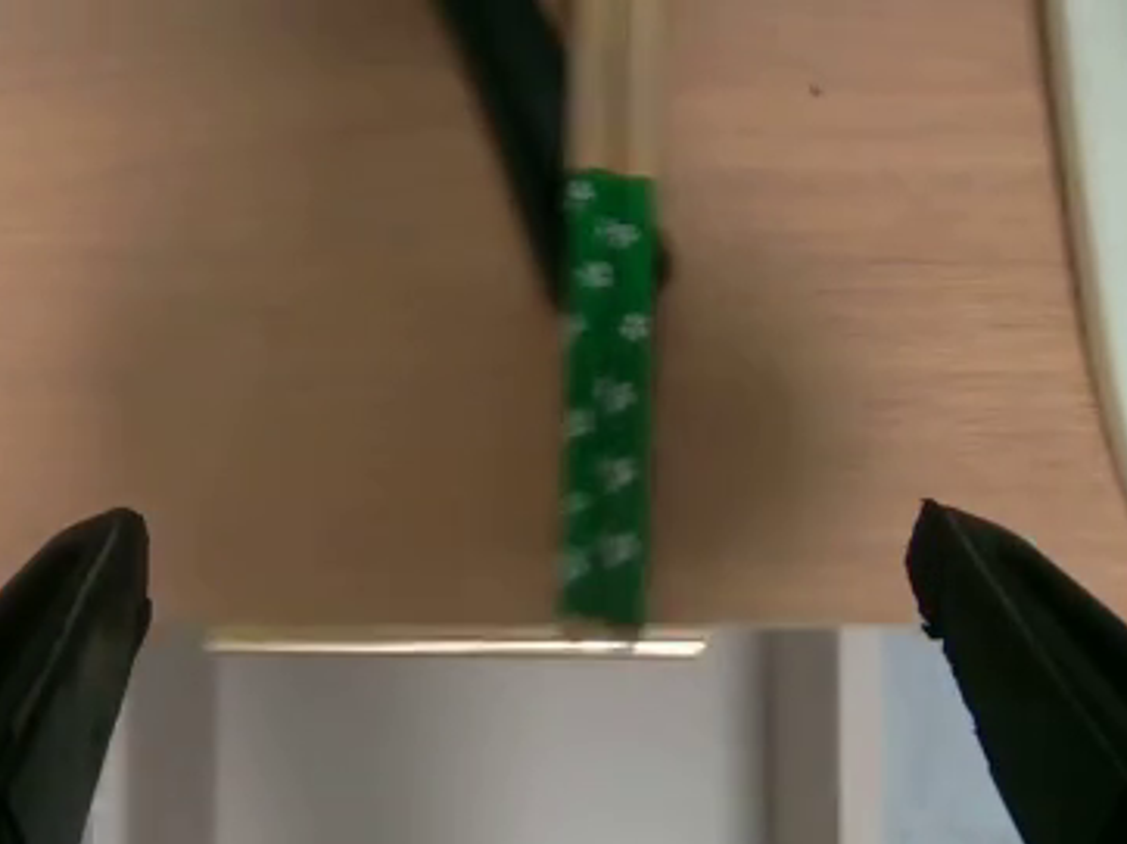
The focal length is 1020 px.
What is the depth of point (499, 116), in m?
0.18
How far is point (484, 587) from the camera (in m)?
0.19
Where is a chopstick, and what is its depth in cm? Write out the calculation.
Position in the image: (621, 300)
Opposite edges: (568, 314), (652, 316)
Apparent size = sqrt((652 - 568)^2 + (316 - 314)^2) = 84 px
True size ≈ 1.5 cm
Distance = focal length * true size / apparent size = 1020 * 1.5 / 84 = 18.2 cm
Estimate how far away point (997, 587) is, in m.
0.11
